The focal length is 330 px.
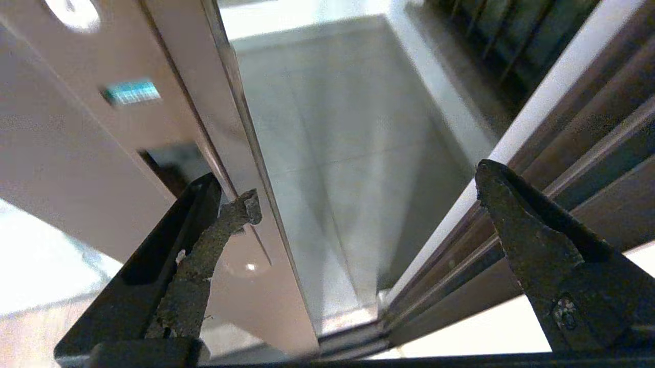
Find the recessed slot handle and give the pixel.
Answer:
(169,163)

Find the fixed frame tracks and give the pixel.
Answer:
(563, 168)

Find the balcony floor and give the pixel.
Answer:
[332, 128]

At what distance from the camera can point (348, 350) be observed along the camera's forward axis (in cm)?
108.5
